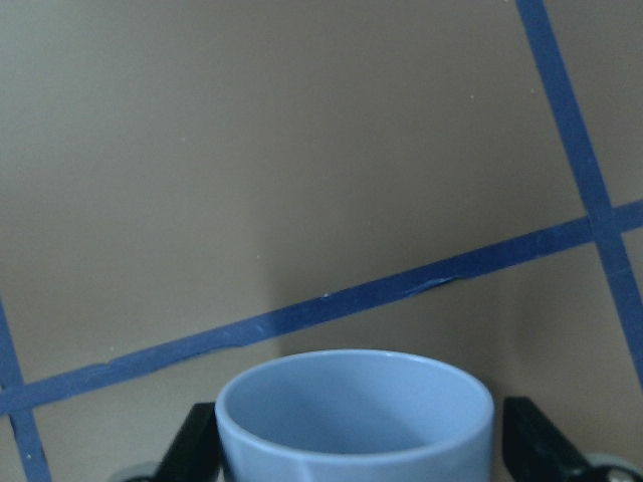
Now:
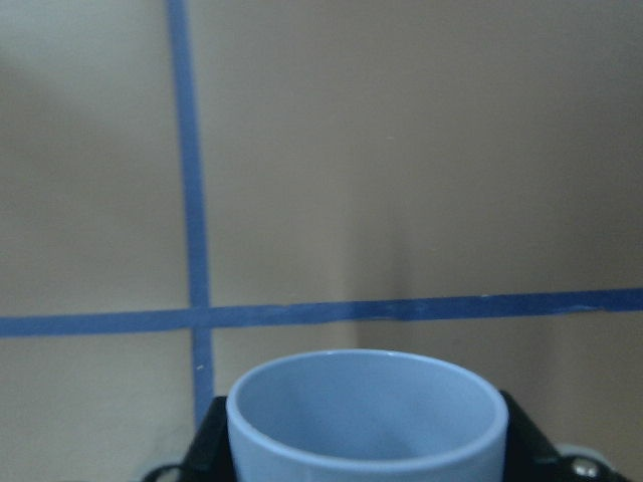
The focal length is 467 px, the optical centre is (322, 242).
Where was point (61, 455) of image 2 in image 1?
out of view
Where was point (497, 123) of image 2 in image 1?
[295, 96]
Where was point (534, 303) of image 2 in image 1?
[384, 290]
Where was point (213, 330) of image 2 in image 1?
[34, 411]
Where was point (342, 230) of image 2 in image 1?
[150, 260]
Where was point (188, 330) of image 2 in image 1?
[6, 417]
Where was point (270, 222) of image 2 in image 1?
[68, 270]
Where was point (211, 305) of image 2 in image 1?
[25, 383]
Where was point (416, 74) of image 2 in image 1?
[192, 62]
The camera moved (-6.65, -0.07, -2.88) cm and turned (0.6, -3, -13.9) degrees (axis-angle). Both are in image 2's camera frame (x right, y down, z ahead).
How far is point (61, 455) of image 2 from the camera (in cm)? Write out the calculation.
Same point in image 1: out of view, so can't triangulate
Estimated depth ≈ 22.0 cm
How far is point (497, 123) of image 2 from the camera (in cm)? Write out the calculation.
Same point in image 1: (295, 96)
Lens distortion: small
Corrected for the turn = (295, 96) rotated by (-0.6, 3, 13.9) degrees = (354, 102)
Parallax in x = 354 − 497 = -143 px
Pixels from centre = 354 − 322 = 32 px
Depth = (focal length × move right − pixels from centre × move ahead) ÷ parallax = (467 × (-6.65) − 32 × (-2.88)) ÷ (-143) = (-3105.55 − (-92.16)) ÷ (-143) = -3013.39 ÷ (-143) = 21.1 cm
